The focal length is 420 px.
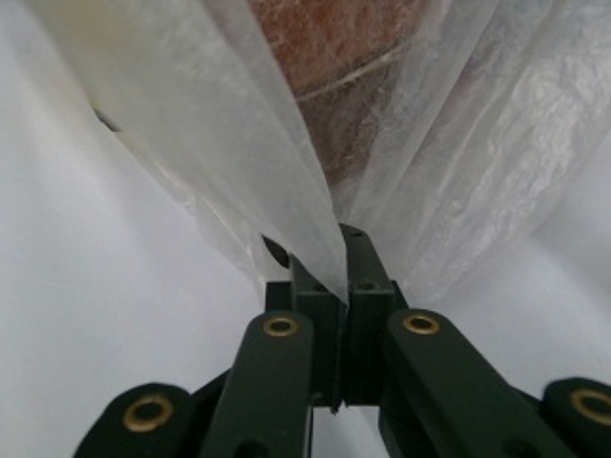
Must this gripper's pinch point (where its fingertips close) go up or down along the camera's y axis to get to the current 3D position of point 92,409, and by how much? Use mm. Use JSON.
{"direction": "down", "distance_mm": 44}

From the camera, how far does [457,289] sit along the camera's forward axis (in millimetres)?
98

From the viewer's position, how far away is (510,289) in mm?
117

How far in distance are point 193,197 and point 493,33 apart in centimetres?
12.1

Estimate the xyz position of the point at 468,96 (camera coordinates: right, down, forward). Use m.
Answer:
(0.056, -0.045, 0.144)

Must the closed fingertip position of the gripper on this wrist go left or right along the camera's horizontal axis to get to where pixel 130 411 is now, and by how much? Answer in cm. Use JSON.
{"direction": "left", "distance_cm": 2.8}

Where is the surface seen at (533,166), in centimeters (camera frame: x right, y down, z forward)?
(6.4, -1.8, 11.9)

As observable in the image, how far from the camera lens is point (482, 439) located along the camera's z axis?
0.154 ft

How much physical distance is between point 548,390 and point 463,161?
0.081 m

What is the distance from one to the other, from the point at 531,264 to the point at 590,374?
0.031m

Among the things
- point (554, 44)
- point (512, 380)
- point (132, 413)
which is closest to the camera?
point (132, 413)

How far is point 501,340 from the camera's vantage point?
0.362ft

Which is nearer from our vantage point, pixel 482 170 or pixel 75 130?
pixel 482 170

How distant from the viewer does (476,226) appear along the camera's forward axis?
0.109 m

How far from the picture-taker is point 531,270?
11.9cm

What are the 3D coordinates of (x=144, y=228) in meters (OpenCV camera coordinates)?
(-0.056, 0.000, 0.142)

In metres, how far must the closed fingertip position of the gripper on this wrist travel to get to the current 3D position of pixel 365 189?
0.025

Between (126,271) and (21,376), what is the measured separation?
4.3 cm

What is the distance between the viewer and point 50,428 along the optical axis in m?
0.113

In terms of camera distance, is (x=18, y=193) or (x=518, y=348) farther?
(x=18, y=193)

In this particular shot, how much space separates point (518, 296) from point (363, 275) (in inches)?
2.30

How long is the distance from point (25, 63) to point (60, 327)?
0.489 ft

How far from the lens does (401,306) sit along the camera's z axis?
82 mm

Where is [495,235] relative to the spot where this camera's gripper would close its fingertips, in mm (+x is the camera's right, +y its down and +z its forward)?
(42, -5, -8)

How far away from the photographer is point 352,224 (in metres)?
0.116

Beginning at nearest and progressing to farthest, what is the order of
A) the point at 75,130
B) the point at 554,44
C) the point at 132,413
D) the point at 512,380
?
1. the point at 132,413
2. the point at 512,380
3. the point at 554,44
4. the point at 75,130
